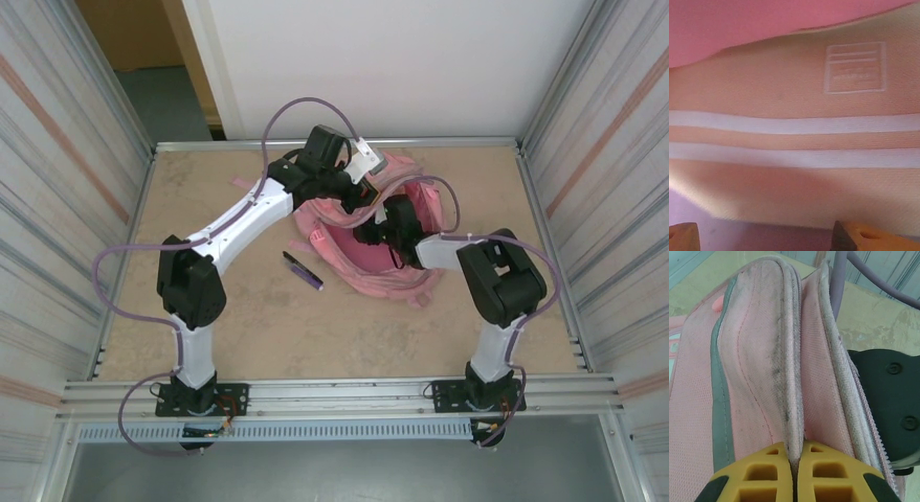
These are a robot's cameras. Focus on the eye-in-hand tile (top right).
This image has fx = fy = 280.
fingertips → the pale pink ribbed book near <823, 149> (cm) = 3.6
